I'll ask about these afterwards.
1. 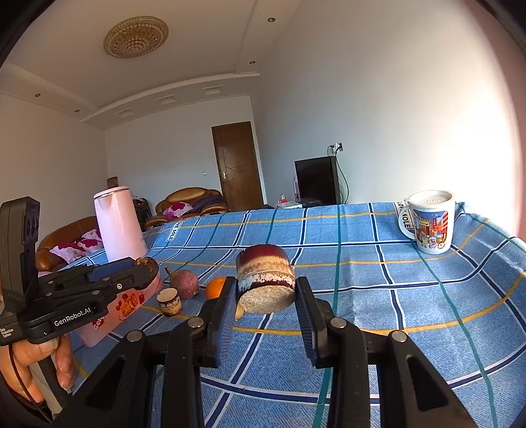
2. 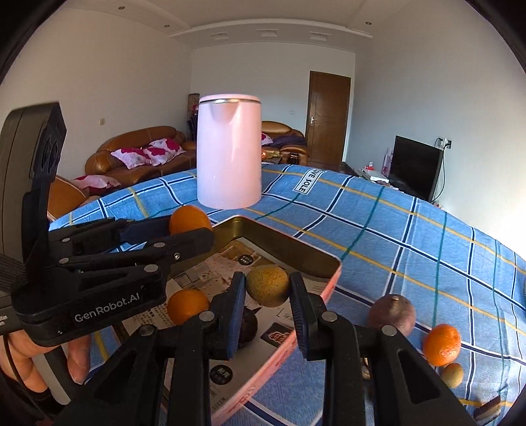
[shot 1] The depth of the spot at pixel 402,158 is 104 centimeters.
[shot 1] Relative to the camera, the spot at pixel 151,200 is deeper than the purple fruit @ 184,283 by 380 centimeters.
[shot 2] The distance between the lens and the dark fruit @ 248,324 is 15 centimeters.
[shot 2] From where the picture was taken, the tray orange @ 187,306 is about 15 centimeters away.
